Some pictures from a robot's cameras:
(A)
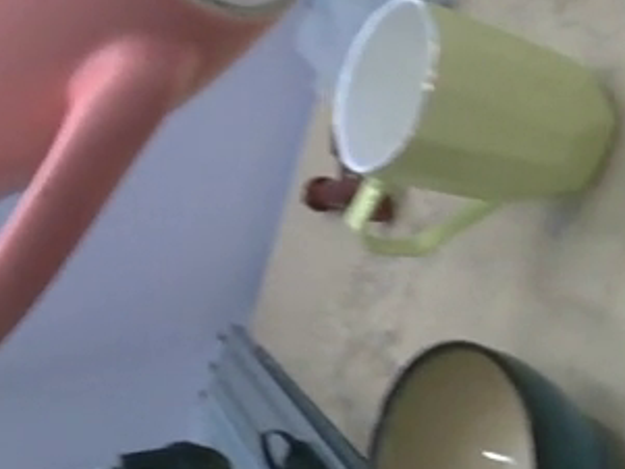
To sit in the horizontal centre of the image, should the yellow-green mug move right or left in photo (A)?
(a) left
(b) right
a
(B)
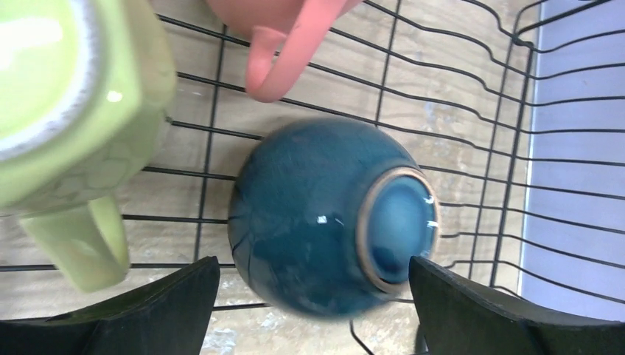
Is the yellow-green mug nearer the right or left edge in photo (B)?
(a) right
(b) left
b
